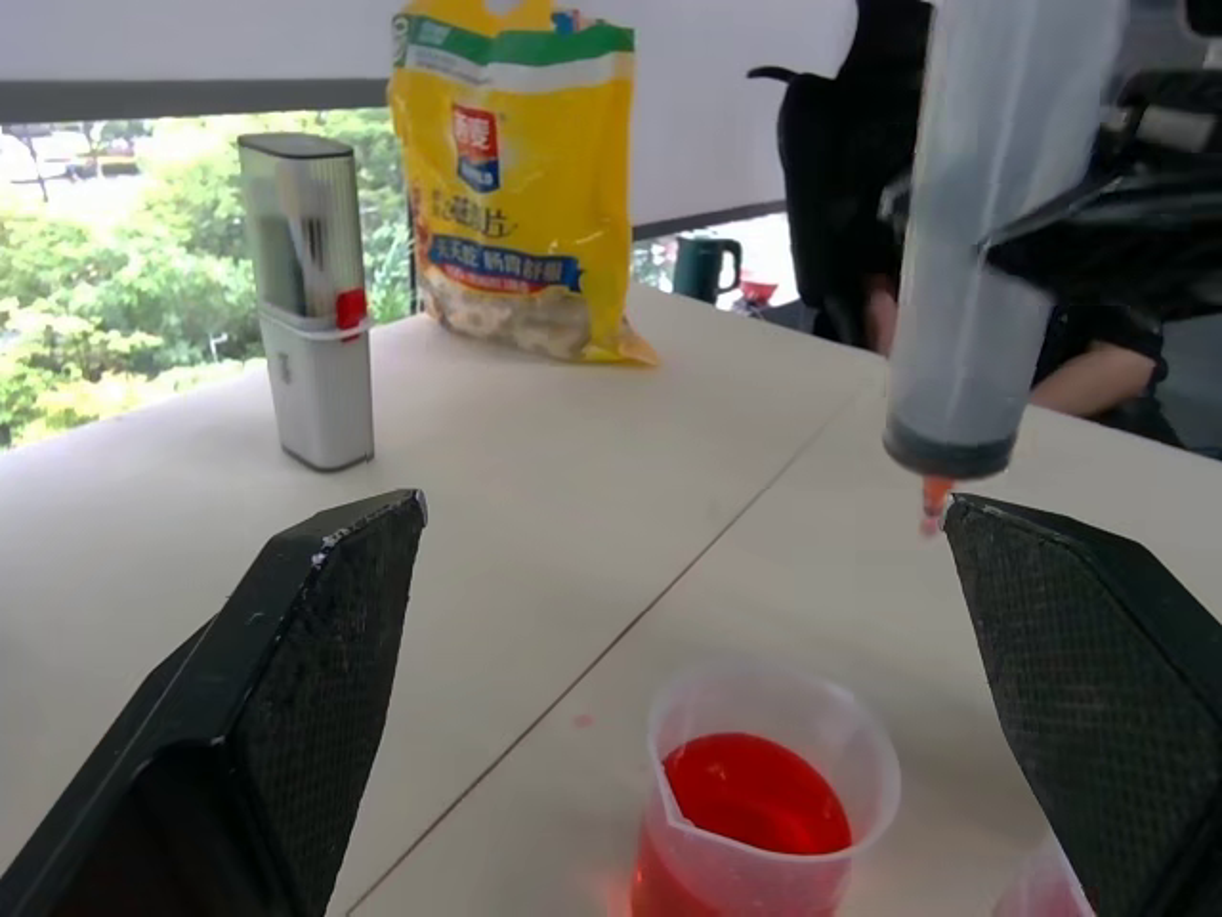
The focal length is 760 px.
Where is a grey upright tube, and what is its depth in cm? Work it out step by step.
Position in the image: (312, 300)
Edges: (294, 133), (328, 470)
Apparent size = sqrt((328 - 294)^2 + (470 - 133)^2) = 339 px
True size ≈ 19.8 cm
Distance = focal length * true size / apparent size = 760 * 19.8 / 339 = 44.4 cm
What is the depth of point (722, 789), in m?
0.250
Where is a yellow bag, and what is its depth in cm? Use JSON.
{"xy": [512, 174], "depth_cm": 57.4}
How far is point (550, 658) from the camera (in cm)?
35.7
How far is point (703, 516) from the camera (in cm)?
47.7
